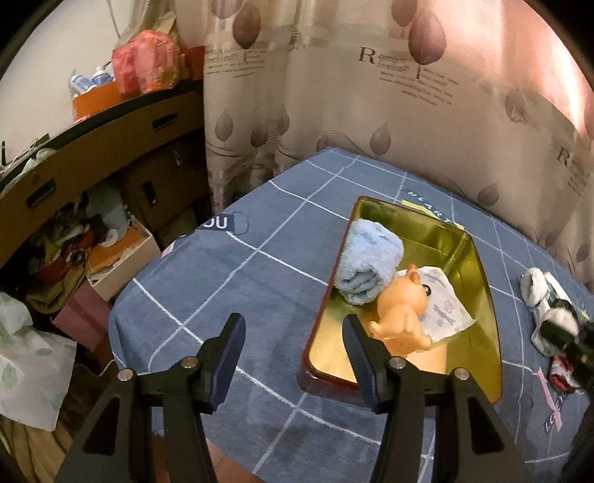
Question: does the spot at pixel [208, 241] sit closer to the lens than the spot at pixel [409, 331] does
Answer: No.

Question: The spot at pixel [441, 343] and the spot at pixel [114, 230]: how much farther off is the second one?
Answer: 47.3 centimeters.

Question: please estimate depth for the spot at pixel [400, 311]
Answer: 16.6 centimeters.

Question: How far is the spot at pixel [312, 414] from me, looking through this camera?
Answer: 14.4 centimeters.

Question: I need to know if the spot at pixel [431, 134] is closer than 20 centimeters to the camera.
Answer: No.

